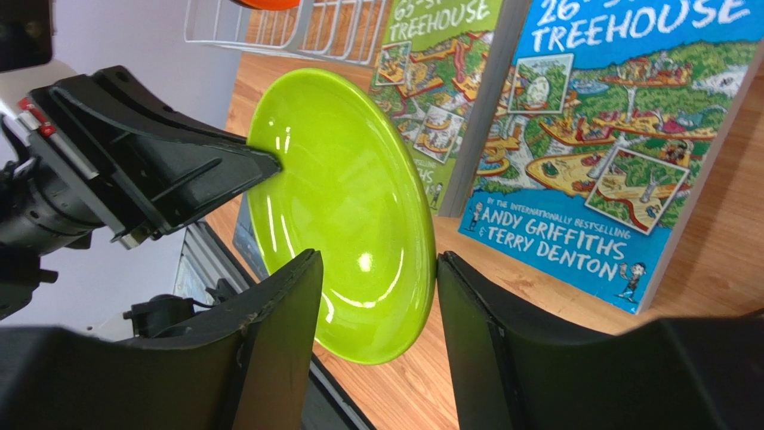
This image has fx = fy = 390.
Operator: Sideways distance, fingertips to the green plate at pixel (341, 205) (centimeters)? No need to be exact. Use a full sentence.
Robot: The lateral move that lines the hand up with the green plate at pixel (341, 205) is 2 cm to the left.
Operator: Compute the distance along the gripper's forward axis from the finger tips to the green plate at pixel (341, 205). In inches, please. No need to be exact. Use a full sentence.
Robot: Along where the gripper points, the separation between its tips and the green plate at pixel (341, 205) is 2 in.
